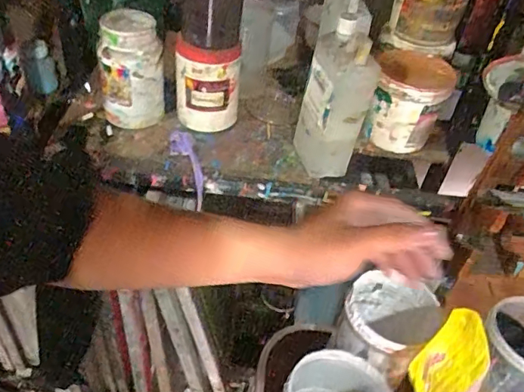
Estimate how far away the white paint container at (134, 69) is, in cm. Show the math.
Edge pixels: (128, 9), (132, 130)
Real size ≈ 19.2 cm
Size in pixels = √((132 − 128)² + (130 − 9)²) = 121 px
Focal length ≈ 490 px
Depth = focal length × real size ÷ size in pixels = 490 × 19.2 ÷ 121 = 77.8 cm
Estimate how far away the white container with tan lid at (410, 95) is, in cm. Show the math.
Edge pixels: (415, 51), (398, 154)
Real size ≈ 17.5 cm
Size in pixels = √((415 − 398)² + (154 − 51)²) = 104 px
Depth = focal length × real size ÷ size in pixels = 490 × 17.5 ÷ 104 = 82.5 cm
